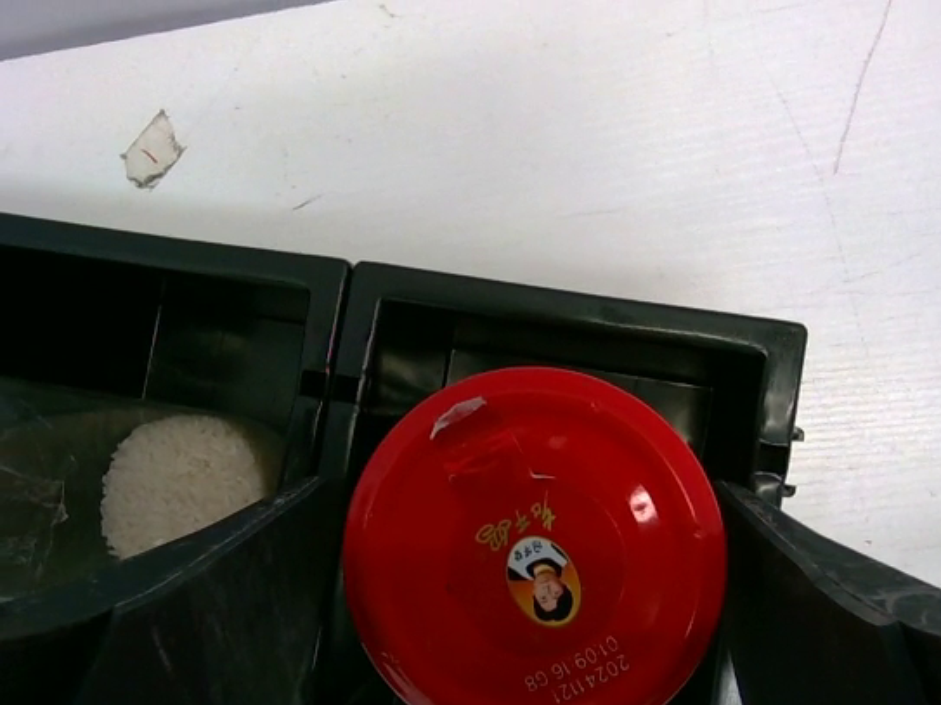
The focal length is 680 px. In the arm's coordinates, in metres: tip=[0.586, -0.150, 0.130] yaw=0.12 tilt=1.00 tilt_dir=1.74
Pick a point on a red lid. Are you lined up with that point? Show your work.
Red lid: at (532, 548)
Spot straight below the gripper: (517, 496)
Gap right in the picture: about 0.006 m
Gap up in the picture: about -0.009 m
Picture right, in the arm's axes = (cos(yaw), sin(yaw)) = (cos(0.12), sin(0.12)) = (0.993, 0.120)
Picture up, in the arm's axes = (-sin(yaw), cos(yaw)) = (-0.120, 0.993)
Move = gap right * picture right + gap up * picture up = 0.006 * (0.993, 0.120) + (-0.009) * (-0.120, 0.993) = (0.007, -0.008) m
New position = tip + move = (0.586, -0.150) + (0.007, -0.008) = (0.593, -0.158) m
Distance to move = sqrt(0.007^2 + (-0.008)^2) = 0.011 m
Lined up (within 0.02 m)? 0.011 < 0.02, so yes
